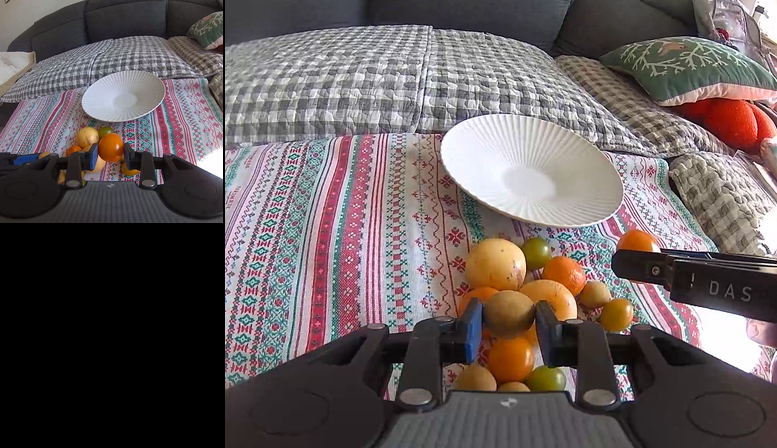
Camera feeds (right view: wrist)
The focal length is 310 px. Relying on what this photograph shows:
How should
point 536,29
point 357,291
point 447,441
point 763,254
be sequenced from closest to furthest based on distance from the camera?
point 447,441
point 357,291
point 763,254
point 536,29

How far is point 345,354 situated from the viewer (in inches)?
3.05

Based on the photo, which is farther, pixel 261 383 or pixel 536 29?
pixel 536 29

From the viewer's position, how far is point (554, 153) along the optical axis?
15.61 inches

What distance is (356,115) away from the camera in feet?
1.171

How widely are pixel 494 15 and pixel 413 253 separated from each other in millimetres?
751

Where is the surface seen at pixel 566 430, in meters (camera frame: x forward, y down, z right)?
(0.050, 0.040, 0.013)

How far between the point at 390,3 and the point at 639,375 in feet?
3.081

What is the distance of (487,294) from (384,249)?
0.102m

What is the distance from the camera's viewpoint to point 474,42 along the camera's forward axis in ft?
2.193

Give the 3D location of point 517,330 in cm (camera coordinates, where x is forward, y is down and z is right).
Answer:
(14.0, 5.0, 0.7)

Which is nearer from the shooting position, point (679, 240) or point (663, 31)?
point (679, 240)

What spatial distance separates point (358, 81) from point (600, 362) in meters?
0.436

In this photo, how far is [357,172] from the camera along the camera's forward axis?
0.321m

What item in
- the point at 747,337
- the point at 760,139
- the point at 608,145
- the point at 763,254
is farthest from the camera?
the point at 760,139

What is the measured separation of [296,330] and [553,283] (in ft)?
0.655

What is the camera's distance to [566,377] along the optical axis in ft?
0.687

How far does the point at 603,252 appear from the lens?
0.996 feet

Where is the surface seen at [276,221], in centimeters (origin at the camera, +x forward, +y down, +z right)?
(24.9, -0.5, -22.2)

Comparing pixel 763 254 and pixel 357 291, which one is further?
pixel 763 254

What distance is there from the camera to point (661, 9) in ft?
2.453

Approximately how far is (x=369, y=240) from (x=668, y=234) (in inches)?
13.41

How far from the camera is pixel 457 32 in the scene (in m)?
0.694
